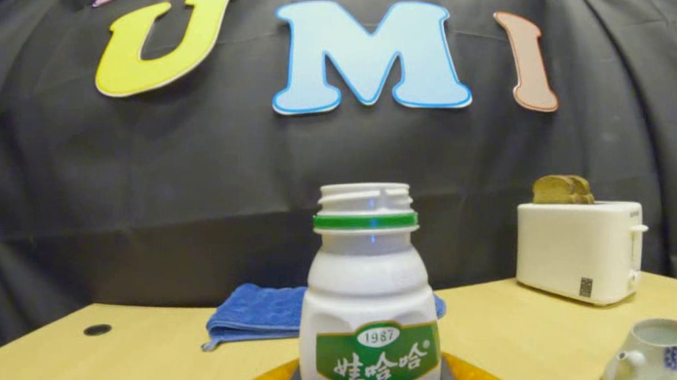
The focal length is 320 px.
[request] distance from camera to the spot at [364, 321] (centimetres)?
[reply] 9.6 centimetres
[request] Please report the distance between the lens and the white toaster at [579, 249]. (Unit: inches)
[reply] 14.4 inches
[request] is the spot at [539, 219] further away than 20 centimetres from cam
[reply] yes
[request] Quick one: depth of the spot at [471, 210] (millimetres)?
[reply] 572 millimetres
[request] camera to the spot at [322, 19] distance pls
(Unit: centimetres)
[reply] 57.7 centimetres
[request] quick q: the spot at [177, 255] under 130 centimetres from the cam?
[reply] yes
